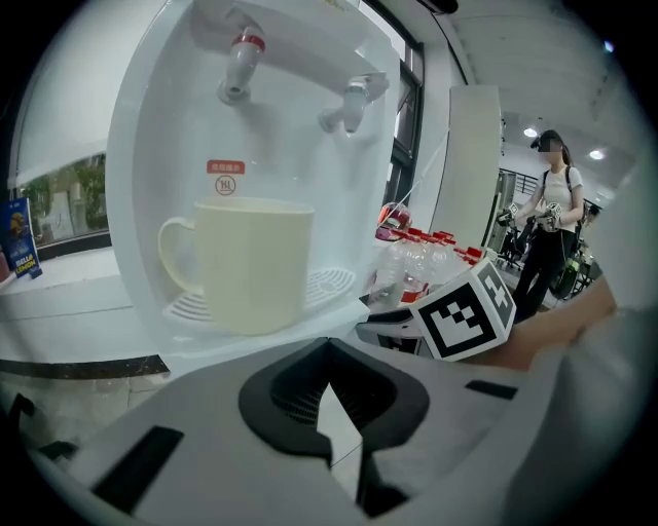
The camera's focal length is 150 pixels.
**Find the real distance, not the image one, between the point at (422, 166) and the point at (291, 284). In meters, please.**
around 1.464 meters

**How far is the point at (231, 157) located from the point at (233, 158)? In meters, please.**
around 0.002 meters

**depth from camera for the point at (233, 158)
In meters, please.**
around 0.114 meters

